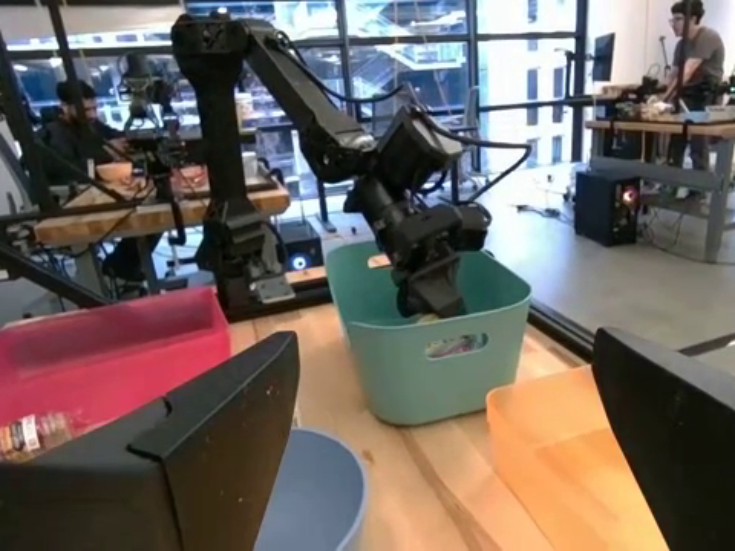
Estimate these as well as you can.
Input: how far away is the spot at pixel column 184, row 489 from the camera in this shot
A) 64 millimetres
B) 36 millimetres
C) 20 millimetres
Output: A)
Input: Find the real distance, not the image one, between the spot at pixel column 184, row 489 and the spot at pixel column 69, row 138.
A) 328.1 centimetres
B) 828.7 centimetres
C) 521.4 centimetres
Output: A)
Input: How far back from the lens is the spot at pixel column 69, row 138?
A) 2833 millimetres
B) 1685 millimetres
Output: A)
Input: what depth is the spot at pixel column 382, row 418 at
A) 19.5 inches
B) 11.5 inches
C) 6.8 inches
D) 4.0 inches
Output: A)
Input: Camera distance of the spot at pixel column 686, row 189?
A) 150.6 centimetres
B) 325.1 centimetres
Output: B)
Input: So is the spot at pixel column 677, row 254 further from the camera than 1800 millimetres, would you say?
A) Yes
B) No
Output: A)
